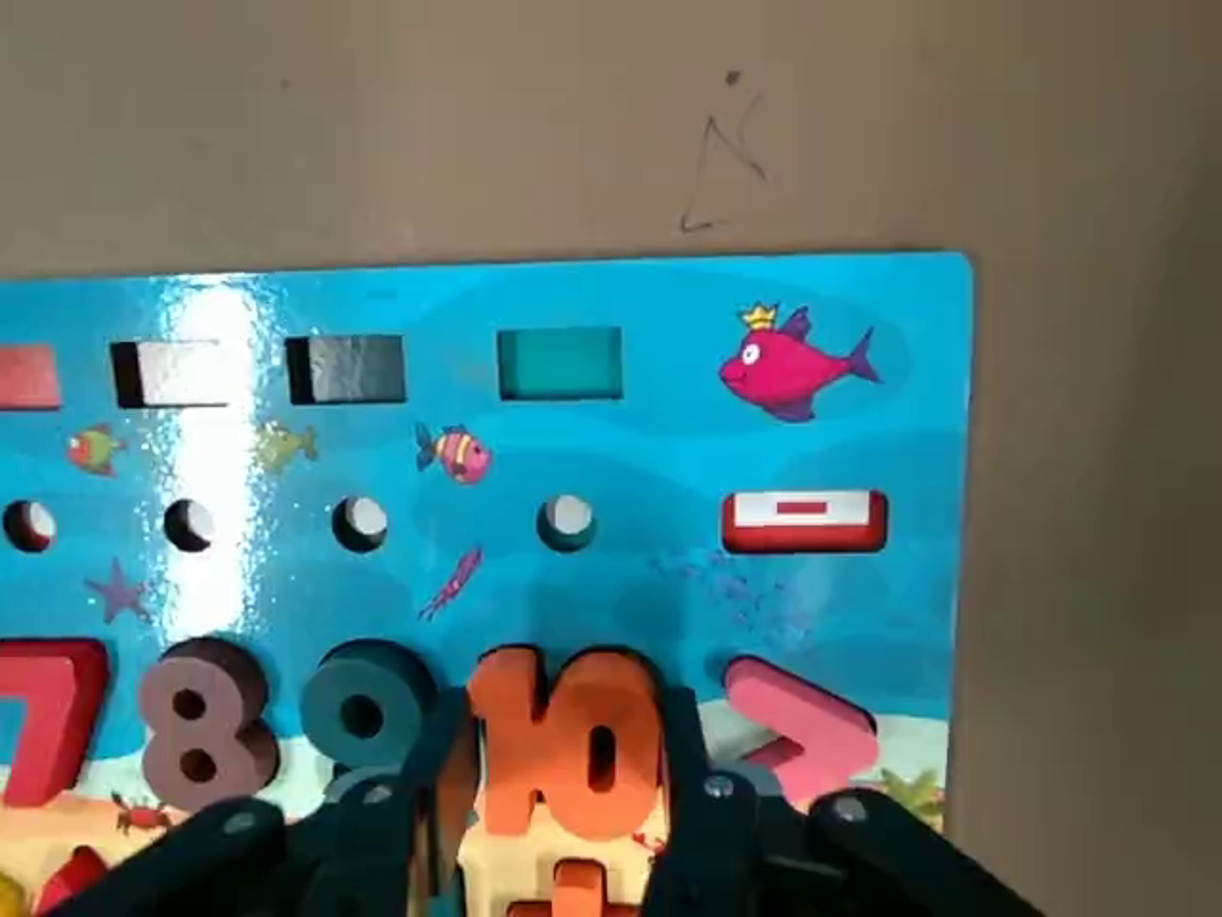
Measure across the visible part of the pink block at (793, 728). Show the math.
Actual size ≈ 2.0 cm
Endpoints: (773, 770), (815, 687)
Size in the image = √((815 − 773)² + (770 − 687)²) = 93 px
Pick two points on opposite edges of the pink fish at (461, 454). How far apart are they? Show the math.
Actual size ≈ 1.5 cm
Endpoints: (419, 452), (490, 456)
Size in the image = √((490 − 419)² + (456 − 452)²) = 71 px
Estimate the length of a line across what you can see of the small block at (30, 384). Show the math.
Actual size ≈ 1.4 cm
Endpoints: (30, 346), (30, 409)
Size in the image = 409 − 346 = 63 px
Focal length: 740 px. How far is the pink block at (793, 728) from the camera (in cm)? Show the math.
Distance from the camera = focal length × actual size / size in the image = 740 × 2.0 / 93 = 15.9 cm
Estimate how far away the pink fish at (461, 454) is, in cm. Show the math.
Distance from the camera = focal length × actual size / size in the image = 740 × 1.5 / 71 = 15.6 cm
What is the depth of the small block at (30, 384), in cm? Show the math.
Distance from the camera = focal length × actual size / size in the image = 740 × 1.4 / 63 = 16.4 cm
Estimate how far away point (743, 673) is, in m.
0.150
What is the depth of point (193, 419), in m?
0.154
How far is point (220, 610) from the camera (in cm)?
16.1
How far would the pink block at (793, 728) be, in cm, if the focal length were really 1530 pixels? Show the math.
Distance from the camera = focal length × actual size / size in the image = 1530 × 2.0 / 93 = 32.9 cm
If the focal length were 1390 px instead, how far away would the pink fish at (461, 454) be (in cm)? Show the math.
Distance from the camera = focal length × actual size / size in the image = 1390 × 1.5 / 71 = 29.4 cm
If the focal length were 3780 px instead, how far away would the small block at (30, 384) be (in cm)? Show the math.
Distance from the camera = focal length × actual size / size in the image = 3780 × 1.4 / 63 = 84.0 cm
